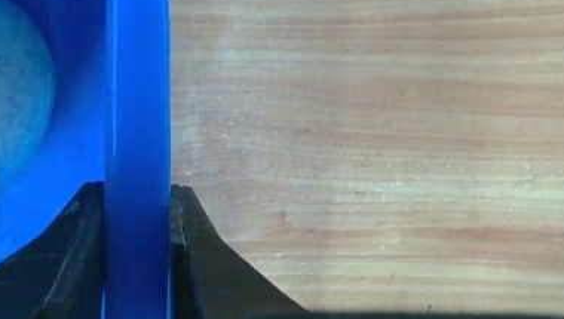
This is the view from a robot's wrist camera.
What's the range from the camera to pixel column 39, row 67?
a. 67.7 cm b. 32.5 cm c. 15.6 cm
c
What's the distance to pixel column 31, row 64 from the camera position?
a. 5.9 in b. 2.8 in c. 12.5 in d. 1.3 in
a
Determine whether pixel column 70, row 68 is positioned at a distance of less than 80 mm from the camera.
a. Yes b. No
b
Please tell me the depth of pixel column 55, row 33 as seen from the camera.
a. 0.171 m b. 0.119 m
a
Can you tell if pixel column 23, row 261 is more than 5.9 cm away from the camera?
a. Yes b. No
a
